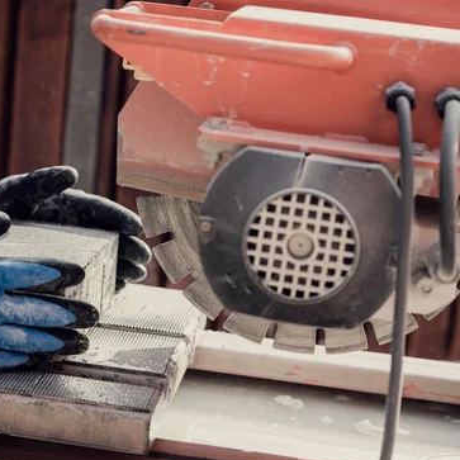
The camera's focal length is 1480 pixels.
camera depth of the saw motor housing at 300,237 (mm):
1146
point 318,75 z distance from camera (mm):
1161
point 340,223 distance from lens (mm):
1138
